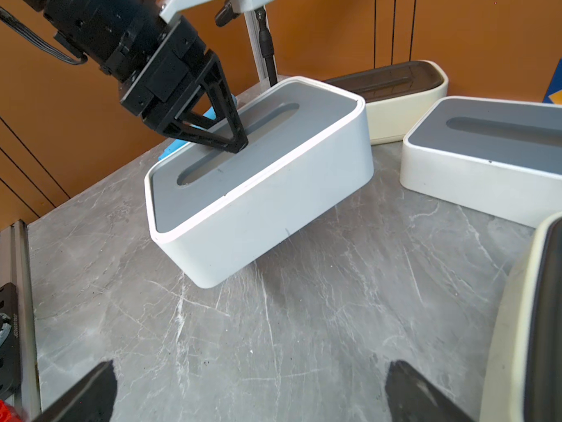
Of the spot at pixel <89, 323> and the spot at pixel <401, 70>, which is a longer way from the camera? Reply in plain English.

Given the spot at pixel <89, 323> and the spot at pixel <401, 70>, the farther one from the lens is the spot at pixel <401, 70>.

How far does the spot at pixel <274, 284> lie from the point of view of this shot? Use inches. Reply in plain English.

The scene depth at the spot at pixel <274, 284> is 12.6 inches.

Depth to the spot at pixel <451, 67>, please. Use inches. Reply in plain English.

The camera sees the spot at pixel <451, 67> at a depth of 20.7 inches.

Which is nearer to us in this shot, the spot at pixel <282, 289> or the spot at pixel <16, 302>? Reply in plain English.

Of the spot at pixel <16, 302> and the spot at pixel <282, 289>, the one nearer the lens is the spot at pixel <282, 289>.

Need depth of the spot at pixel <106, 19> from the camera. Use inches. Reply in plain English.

In camera coordinates, the spot at pixel <106, 19> has a depth of 6.5 inches.

